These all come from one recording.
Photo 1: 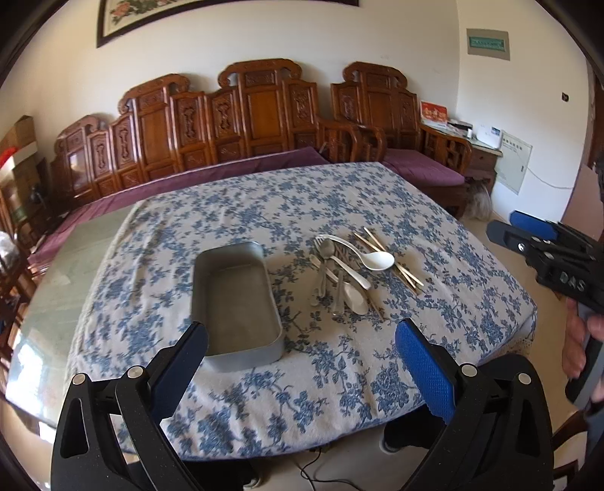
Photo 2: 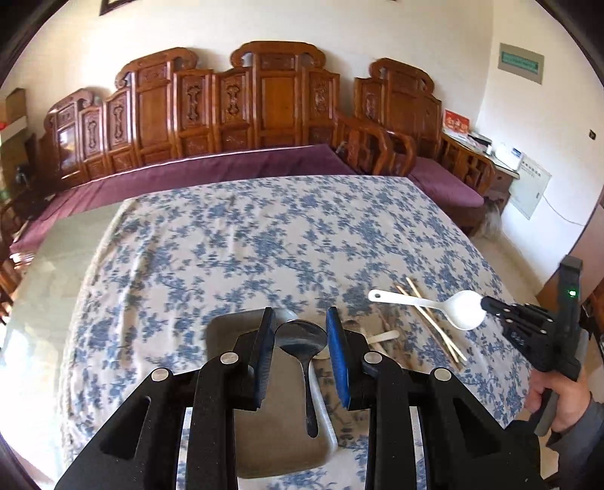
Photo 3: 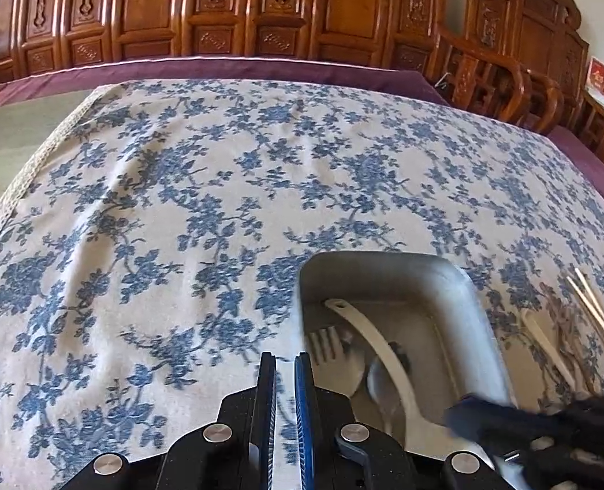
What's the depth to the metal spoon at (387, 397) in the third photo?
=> About 211 mm from the camera.
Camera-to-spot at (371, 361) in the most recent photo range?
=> Its depth is about 223 mm.
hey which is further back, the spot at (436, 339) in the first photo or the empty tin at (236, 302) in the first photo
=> The empty tin at (236, 302) in the first photo is more distant.
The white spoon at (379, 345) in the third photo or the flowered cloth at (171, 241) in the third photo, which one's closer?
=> Pretty sure it's the white spoon.
